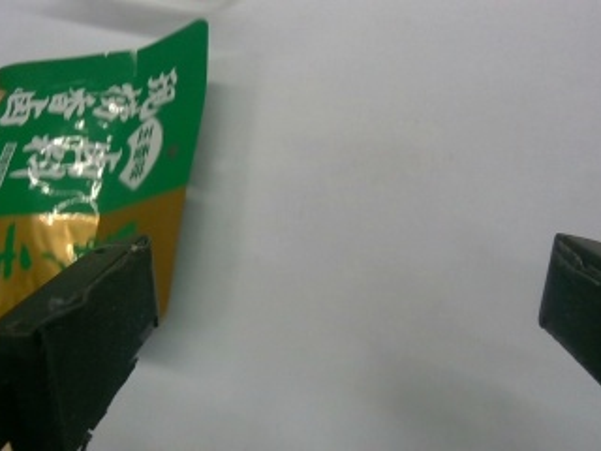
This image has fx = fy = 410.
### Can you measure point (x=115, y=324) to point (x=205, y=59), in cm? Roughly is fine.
Going straight from point (x=115, y=324) to point (x=205, y=59) covers 16cm.

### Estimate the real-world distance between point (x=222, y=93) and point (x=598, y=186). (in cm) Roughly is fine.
The vector from point (x=222, y=93) to point (x=598, y=186) has a length of 19cm.

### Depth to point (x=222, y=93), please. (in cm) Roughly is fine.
The range from the camera to point (x=222, y=93) is 23cm.

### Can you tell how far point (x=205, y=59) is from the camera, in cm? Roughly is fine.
Seen from the camera, point (x=205, y=59) lies at a depth of 20cm.

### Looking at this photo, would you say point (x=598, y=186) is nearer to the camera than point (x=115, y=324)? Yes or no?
no

